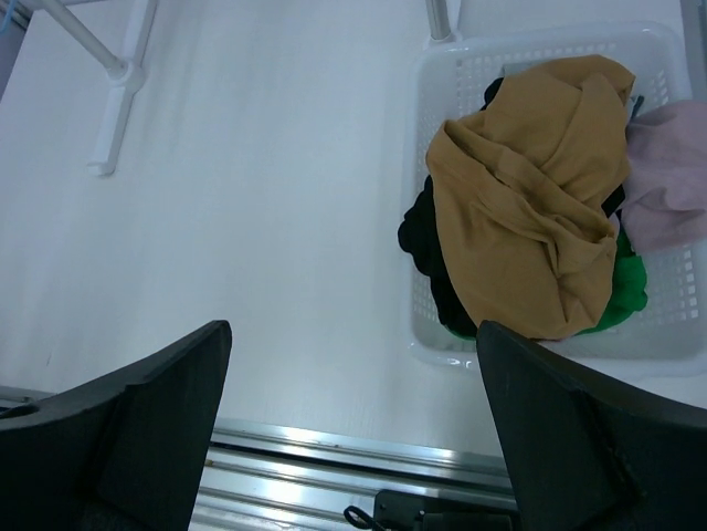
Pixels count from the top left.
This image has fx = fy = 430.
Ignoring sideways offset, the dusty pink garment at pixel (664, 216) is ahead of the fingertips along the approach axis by 19.7 centimeters.
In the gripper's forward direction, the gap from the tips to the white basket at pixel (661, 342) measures 12.3 centimeters.
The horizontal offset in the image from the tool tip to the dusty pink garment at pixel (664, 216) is 27.3 centimeters to the right.
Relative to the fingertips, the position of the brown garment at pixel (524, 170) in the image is higher.
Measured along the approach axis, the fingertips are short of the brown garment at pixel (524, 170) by 20.4 centimeters.
